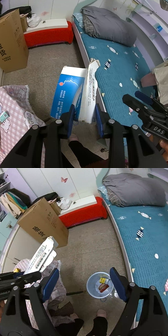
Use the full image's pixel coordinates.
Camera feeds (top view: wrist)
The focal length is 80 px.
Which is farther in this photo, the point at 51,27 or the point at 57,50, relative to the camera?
the point at 57,50

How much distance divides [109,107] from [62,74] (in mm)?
557

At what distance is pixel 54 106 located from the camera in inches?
5.23

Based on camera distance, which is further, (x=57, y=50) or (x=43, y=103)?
(x=57, y=50)

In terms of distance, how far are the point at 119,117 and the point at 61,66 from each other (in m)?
0.98

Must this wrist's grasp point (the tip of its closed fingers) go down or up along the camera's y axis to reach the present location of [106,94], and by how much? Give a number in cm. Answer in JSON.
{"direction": "down", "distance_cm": 5.0}

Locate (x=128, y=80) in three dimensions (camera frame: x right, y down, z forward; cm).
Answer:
(50.2, -4.0, 78.8)

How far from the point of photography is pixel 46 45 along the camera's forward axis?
117.1 centimetres

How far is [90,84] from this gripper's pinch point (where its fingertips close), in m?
0.04

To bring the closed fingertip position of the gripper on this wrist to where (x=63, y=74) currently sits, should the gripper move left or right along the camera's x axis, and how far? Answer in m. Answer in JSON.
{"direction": "left", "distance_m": 0.043}

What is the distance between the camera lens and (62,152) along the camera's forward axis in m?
0.70

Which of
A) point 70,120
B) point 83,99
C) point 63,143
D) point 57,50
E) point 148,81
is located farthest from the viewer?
point 57,50

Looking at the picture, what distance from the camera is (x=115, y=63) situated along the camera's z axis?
2.698 feet

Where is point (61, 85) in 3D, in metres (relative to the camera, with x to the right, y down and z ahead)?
(-0.044, 0.002, 0.148)

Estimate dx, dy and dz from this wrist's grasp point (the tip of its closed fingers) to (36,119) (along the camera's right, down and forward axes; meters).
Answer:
(-0.193, 0.105, 0.128)

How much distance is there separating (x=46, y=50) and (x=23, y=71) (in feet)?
1.64

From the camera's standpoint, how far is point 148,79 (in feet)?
2.18

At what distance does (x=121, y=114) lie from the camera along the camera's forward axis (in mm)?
612

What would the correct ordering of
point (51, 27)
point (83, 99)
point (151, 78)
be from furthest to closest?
point (51, 27) → point (151, 78) → point (83, 99)

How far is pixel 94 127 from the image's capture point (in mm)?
918

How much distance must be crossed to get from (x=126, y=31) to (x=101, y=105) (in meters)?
1.04

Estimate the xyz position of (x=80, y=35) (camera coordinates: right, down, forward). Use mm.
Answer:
(-46, -628, 885)

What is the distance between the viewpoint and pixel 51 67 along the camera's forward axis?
3.479ft

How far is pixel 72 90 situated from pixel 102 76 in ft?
1.96

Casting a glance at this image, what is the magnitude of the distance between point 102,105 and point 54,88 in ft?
2.09

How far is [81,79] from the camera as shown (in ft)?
0.49

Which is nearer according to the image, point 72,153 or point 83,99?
point 83,99
